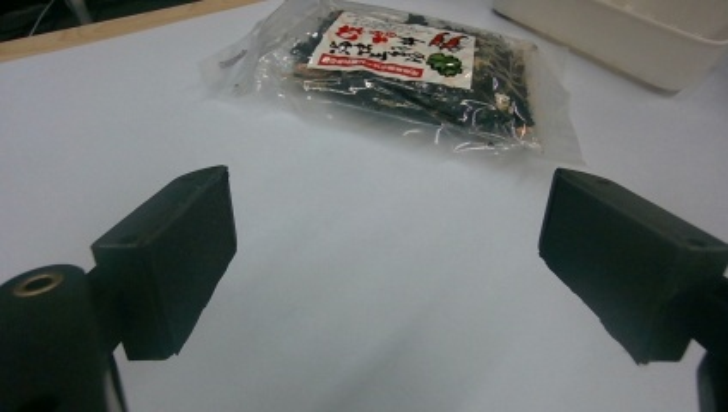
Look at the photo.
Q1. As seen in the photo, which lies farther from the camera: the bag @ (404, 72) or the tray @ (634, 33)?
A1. The tray

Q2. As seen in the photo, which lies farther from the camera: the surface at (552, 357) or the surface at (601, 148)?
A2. The surface at (601, 148)

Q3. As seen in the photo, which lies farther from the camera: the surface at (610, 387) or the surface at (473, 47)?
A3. The surface at (473, 47)

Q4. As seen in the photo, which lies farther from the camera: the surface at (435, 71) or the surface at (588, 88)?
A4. The surface at (588, 88)

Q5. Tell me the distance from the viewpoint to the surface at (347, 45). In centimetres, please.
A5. Approximately 29.2cm

